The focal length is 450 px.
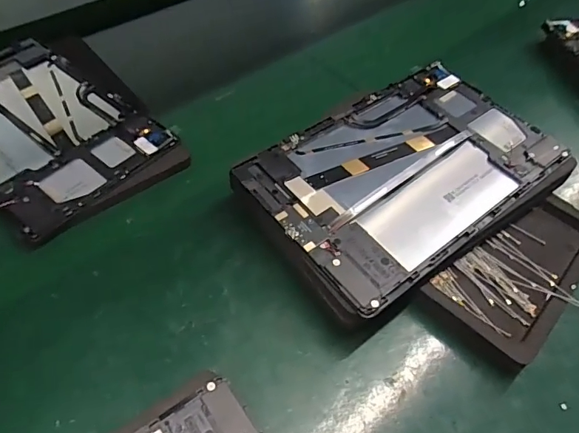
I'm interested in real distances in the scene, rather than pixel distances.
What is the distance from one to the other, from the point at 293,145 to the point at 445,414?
21.9 centimetres

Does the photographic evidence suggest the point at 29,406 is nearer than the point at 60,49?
Yes

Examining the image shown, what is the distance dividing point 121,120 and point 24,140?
0.08m

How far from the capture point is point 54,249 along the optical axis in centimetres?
34.6

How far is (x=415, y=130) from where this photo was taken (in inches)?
14.66

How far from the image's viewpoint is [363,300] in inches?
10.83

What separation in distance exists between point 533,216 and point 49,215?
391 mm

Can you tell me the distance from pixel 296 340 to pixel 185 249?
0.366ft

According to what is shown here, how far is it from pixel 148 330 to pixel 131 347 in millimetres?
15

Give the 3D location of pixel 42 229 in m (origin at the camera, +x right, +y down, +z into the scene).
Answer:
(-0.190, 0.010, 0.345)

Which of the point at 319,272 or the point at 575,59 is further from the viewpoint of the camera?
the point at 575,59

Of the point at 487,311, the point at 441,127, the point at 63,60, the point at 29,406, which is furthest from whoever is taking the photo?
the point at 63,60

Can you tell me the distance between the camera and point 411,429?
275 mm

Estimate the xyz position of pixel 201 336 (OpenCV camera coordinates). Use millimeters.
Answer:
(-61, 83, 307)

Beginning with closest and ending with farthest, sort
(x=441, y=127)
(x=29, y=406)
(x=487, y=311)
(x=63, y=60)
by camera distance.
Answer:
1. (x=29, y=406)
2. (x=487, y=311)
3. (x=441, y=127)
4. (x=63, y=60)

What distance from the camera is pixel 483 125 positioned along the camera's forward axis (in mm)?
387

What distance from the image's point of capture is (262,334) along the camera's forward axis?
309 mm

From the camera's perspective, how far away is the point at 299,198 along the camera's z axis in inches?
12.65

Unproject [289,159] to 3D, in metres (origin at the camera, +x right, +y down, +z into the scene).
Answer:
(0.000, -0.044, 0.345)

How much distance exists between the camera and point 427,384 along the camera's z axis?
0.29 meters

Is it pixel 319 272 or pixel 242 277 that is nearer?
pixel 319 272

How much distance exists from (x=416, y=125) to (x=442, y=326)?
0.544 ft

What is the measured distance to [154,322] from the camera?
312 millimetres
